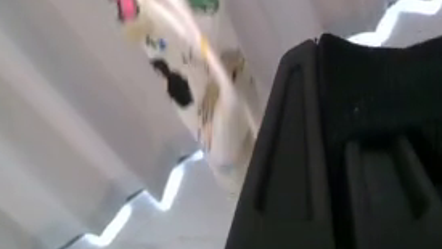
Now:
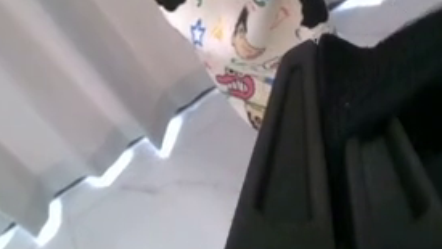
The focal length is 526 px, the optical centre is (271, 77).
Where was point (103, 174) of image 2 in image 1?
[102, 231]
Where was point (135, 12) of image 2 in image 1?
[133, 65]
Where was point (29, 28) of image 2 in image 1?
[24, 87]
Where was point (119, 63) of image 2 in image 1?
[117, 117]
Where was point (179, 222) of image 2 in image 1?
out of view
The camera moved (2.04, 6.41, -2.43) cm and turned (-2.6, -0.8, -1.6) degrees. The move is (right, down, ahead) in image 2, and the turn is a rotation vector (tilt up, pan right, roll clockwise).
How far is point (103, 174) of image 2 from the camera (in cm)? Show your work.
In image 1: (102, 231)
Lens distortion: small
With the camera's turn undone = (102, 231) rotated by (2.6, 0.8, 1.6) degrees = (108, 200)
Disparity in y = 200 − 174 = 26 px
Pixels from centre = 200 − 77 = 123 px
Depth = (focal length × move down − pixels from centre × move ahead) ÷ disparity = (526 × 6.41 − 123 × (-2.43)) ÷ 26 = (3371.66 − (-298.89)) ÷ 26 = 3670.55 ÷ 26 = 141.2 cm
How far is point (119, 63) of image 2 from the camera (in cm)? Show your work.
In image 1: (117, 117)
Lens distortion: small
With the camera's turn undone = (117, 117) rotated by (2.6, 0.8, 1.6) degrees = (125, 89)
Disparity in y = 89 − 63 = 26 px
Pixels from centre = 89 − 77 = 12 px
Depth = (focal length × move down − pixels from centre × move ahead) ÷ disparity = (526 × 6.41 − 12 × (-2.43)) ÷ 26 = (3371.66 − (-29.16)) ÷ 26 = 3400.82 ÷ 26 = 130.8 cm
